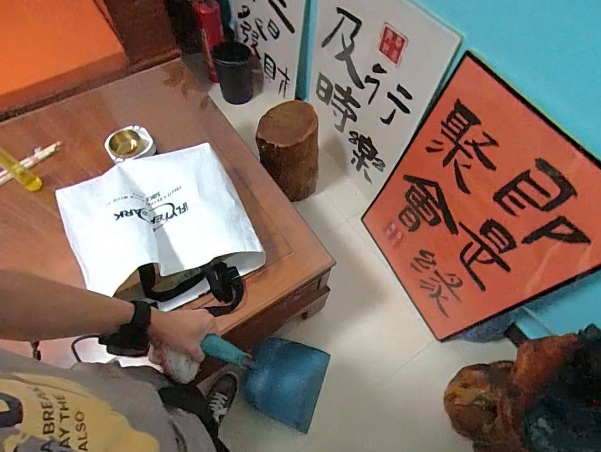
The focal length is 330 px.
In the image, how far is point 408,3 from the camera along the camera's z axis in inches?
33.09

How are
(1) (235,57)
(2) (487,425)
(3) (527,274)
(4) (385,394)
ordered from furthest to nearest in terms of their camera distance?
(1) (235,57) > (4) (385,394) > (2) (487,425) > (3) (527,274)

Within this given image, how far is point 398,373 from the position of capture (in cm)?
120.9

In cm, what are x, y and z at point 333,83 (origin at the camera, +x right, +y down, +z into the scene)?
(13.3, -57.2, 132.2)

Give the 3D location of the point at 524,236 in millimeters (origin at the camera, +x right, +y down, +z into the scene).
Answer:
(591, 27, 867)

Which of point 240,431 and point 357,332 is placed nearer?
point 240,431

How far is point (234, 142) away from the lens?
1.02m

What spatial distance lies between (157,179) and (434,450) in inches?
46.03

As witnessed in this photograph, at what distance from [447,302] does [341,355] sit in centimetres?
44.8

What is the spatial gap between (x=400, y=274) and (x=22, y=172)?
4.144 ft

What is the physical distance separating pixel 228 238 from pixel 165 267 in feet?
0.50

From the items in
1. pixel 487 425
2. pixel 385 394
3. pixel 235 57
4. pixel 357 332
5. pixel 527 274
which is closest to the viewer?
pixel 527 274

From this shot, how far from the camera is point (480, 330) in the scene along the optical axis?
43.96 inches

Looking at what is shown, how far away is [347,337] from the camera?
4.311 ft

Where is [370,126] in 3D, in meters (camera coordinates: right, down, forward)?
(0.272, -0.385, 1.279)

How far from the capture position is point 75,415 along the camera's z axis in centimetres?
23.8

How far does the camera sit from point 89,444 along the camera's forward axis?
0.24m

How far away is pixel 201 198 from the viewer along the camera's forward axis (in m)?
0.77

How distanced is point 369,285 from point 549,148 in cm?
81.1

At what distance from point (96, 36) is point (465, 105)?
1.47 m

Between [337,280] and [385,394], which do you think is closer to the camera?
[385,394]

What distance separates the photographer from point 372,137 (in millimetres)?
1297

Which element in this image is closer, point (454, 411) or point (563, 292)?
point (563, 292)
